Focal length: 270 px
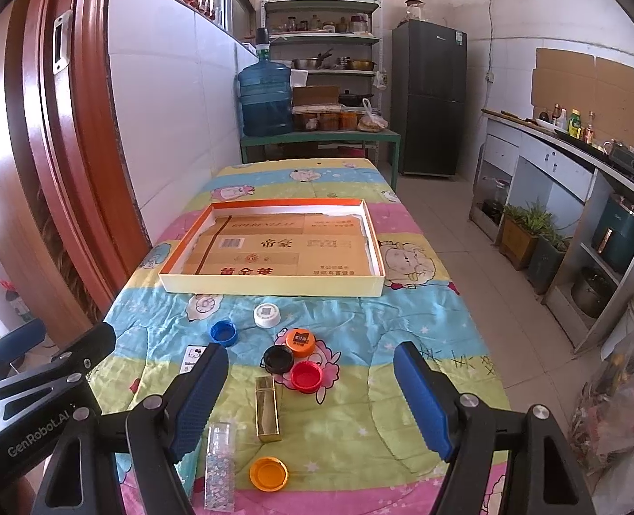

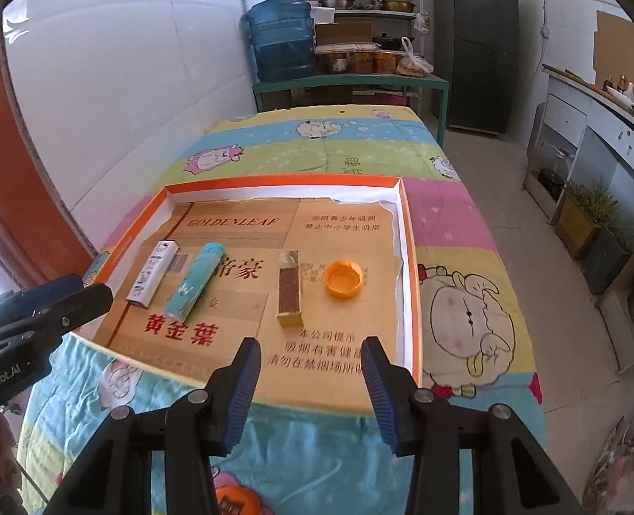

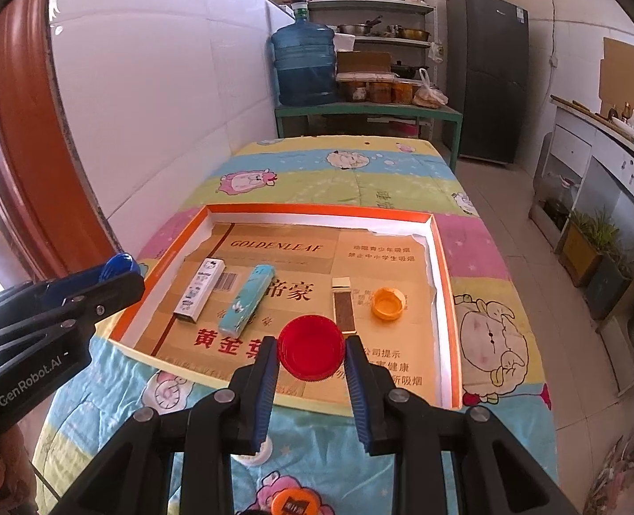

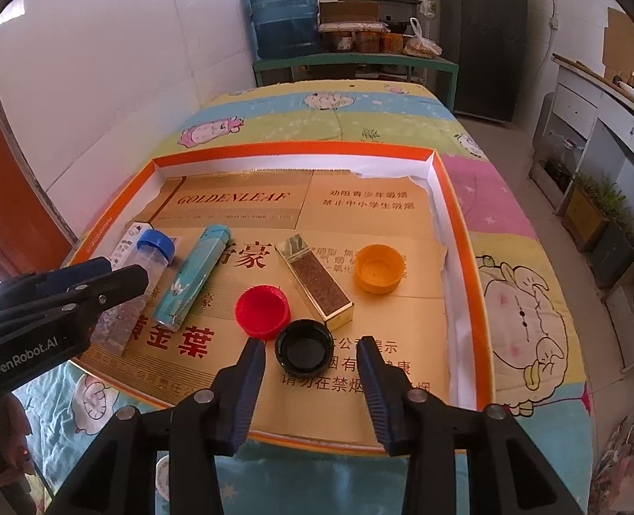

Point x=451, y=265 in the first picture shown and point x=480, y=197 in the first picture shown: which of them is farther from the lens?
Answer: point x=480, y=197 in the first picture shown
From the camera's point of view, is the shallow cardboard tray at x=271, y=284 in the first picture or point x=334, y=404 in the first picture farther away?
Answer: shallow cardboard tray at x=271, y=284 in the first picture
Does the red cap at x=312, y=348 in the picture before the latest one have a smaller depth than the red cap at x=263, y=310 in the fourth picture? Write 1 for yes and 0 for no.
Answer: 1
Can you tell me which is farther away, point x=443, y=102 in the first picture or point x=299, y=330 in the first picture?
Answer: point x=443, y=102 in the first picture
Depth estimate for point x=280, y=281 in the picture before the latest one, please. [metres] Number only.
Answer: 0.27
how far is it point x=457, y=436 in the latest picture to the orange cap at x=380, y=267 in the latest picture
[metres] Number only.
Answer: 0.11
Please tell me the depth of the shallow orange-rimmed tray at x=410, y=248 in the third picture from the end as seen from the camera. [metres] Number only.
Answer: 0.21
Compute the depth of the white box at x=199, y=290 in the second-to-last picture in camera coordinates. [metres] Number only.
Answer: 0.26
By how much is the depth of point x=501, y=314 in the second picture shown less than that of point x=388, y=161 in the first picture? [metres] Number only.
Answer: 2.37
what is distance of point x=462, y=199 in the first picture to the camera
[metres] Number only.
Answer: 1.93
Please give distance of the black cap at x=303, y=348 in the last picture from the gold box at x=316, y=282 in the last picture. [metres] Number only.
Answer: 0.04
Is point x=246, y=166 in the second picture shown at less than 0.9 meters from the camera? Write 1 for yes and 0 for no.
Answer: 1
